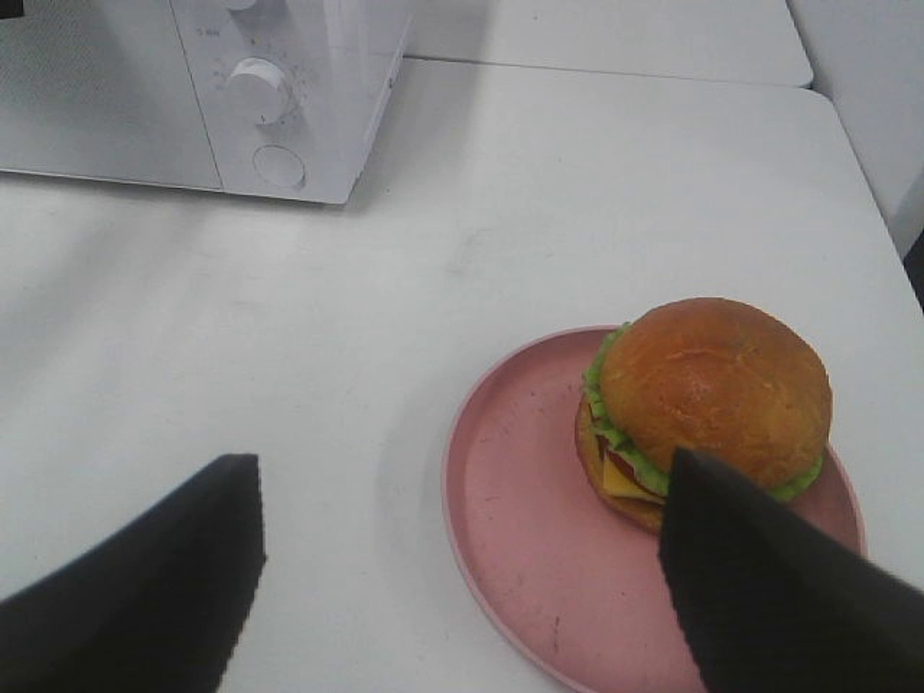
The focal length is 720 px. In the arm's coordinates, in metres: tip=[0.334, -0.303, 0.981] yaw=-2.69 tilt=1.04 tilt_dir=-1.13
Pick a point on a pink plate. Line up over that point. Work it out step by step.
Pink plate: at (563, 573)
Where the gripper would land: below the image
Error right in the image ~ 0.061 m
Error up in the image ~ 0.073 m
Image right, in the arm's axes = (cos(yaw), sin(yaw)) = (cos(-2.69), sin(-2.69)) = (-0.900, -0.436)
Image up, in the arm's axes = (-sin(yaw), cos(yaw)) = (0.436, -0.900)
Move = error right * image right + error up * image up = 0.061 * (-0.900, -0.436) + 0.073 * (0.436, -0.900) = (-0.023, -0.092) m
Target = tip + move = (0.334, -0.303) + (-0.023, -0.092) = (0.311, -0.395) m
Distance to move = sqrt((-0.023)**2 + (-0.092)**2) = 0.095 m
Lined up already (within 0.02 m)? 0.095 >= 0.02, so no
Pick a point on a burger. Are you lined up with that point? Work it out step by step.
Burger: at (708, 374)
Where the gripper would land: below the image
Error right in the image ~ 0.116 m
Error up in the image ~ 0.127 m
Image right, in the arm's axes = (cos(yaw), sin(yaw)) = (cos(-2.69), sin(-2.69)) = (-0.900, -0.436)
Image up, in the arm's axes = (-sin(yaw), cos(yaw)) = (0.436, -0.900)
Move = error right * image right + error up * image up = 0.116 * (-0.900, -0.436) + 0.127 * (0.436, -0.900) = (-0.049, -0.165) m
Target = tip + move = (0.334, -0.303) + (-0.049, -0.165) = (0.285, -0.468) m
Distance to move = sqrt((-0.049)**2 + (-0.165)**2) = 0.172 m
Lined up (within 0.02 m)? 0.172 >= 0.02, so no
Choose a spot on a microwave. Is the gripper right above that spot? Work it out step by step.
Microwave: at (241, 97)
Where the gripper would land: below the image
Error right in the image ~ -0.127 m
Error up in the image ~ 0.339 m
Image right, in the arm's axes = (cos(yaw), sin(yaw)) = (cos(-2.69), sin(-2.69)) = (-0.900, -0.436)
Image up, in the arm's axes = (-sin(yaw), cos(yaw)) = (0.436, -0.900)
Move = error right * image right + error up * image up = -0.127 * (-0.900, -0.436) + 0.339 * (0.436, -0.900) = (0.262, -0.250) m
Target = tip + move = (0.334, -0.303) + (0.262, -0.250) = (0.596, -0.553) m
Distance to move = sqrt(0.262**2 + (-0.250)**2) = 0.362 m
Lined up (within 0.02 m)? 0.362 >= 0.02, so no
